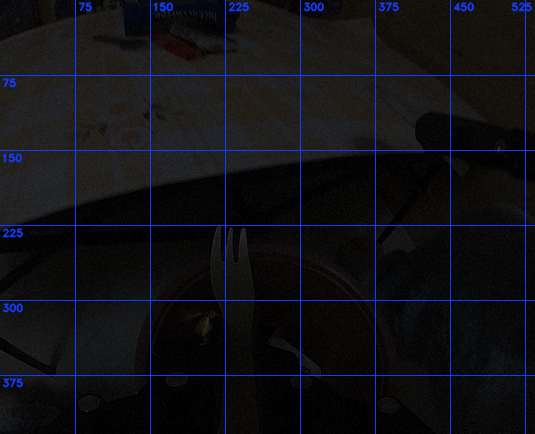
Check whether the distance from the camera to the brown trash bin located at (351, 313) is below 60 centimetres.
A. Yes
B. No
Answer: A
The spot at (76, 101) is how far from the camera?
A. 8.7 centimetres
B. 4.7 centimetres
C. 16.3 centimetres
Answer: C
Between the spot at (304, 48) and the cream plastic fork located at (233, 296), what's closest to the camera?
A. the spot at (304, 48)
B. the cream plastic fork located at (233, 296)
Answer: B
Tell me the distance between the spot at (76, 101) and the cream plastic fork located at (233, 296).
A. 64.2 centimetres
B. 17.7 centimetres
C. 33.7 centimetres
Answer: B
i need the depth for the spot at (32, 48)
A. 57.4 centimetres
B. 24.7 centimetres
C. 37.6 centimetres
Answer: B
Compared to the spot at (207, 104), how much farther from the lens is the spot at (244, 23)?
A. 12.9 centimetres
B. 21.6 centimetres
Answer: B
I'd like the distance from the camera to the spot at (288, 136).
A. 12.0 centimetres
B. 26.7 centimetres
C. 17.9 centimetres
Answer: C
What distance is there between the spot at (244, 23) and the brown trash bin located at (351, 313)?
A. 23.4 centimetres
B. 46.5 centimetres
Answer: B
